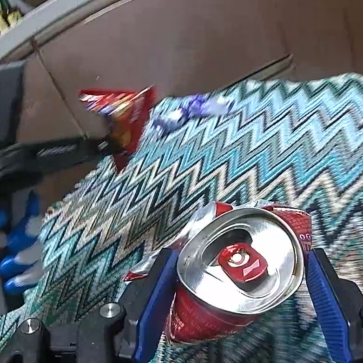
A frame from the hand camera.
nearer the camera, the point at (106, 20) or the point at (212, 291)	point at (212, 291)
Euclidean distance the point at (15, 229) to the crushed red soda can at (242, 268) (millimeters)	205
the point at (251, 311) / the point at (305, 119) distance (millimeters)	319
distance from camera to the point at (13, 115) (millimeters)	204
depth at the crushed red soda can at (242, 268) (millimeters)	102
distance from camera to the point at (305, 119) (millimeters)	348
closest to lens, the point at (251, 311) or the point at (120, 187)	point at (251, 311)
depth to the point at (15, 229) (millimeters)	217
